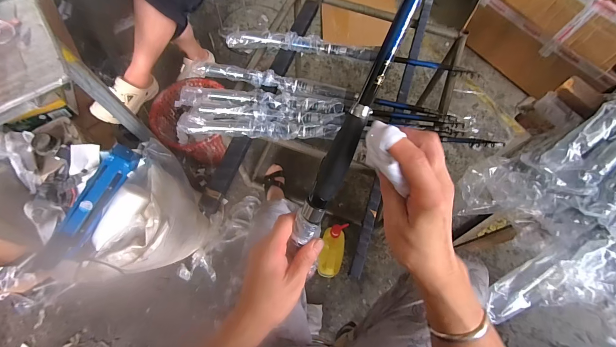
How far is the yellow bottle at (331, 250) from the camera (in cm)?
90.2
